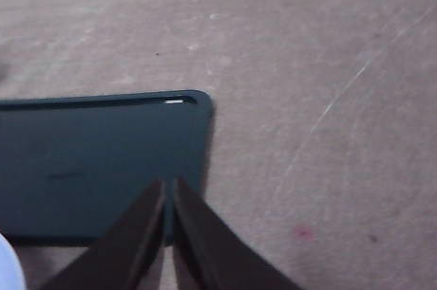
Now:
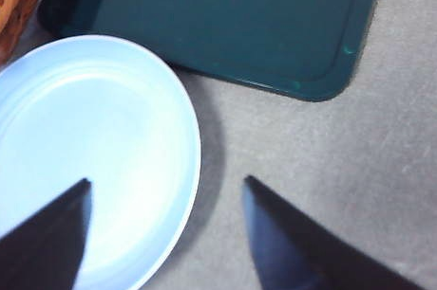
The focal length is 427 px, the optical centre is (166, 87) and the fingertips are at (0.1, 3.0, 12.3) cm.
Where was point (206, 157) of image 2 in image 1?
out of view
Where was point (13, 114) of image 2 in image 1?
out of view
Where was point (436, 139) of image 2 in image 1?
[293, 258]
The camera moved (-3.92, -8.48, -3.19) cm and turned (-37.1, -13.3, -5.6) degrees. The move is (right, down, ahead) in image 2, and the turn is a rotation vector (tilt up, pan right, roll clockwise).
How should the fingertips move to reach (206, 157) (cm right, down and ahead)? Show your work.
In image 1: out of view, so can't triangulate
Estimated depth: about 29.6 cm
Right of the camera = (x - centre x) * depth / focal length = (206 - 166) * 29.6 / 427 = 2.8 cm
Down from the camera = (y - centre y) * depth / focal length = (157 - 87) * 29.6 / 427 = 4.9 cm
From the fingertips = (right, down, depth) - fingertips = (2.8, 4.9, 29.6) - (0.1, 3.0, 12.3) = (2.7, 1.9, 17.3) cm
Would the fingertips close on that exact spot? no
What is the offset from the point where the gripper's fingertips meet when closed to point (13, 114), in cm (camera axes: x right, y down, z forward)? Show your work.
In image 1: out of view, so can't triangulate
Estimated depth: about 34.8 cm
Right of the camera = (x - centre x) * depth / focal length = (13 - 166) * 34.8 / 427 = -12.5 cm
Down from the camera = (y - centre y) * depth / focal length = (114 - 87) * 34.8 / 427 = 2.2 cm
From the fingertips = (right, down, depth) - fingertips = (-12.5, 2.2, 34.8) - (0.1, 3.0, 12.3) = (-12.6, -0.8, 22.5) cm
Would the fingertips close on that exact spot? no
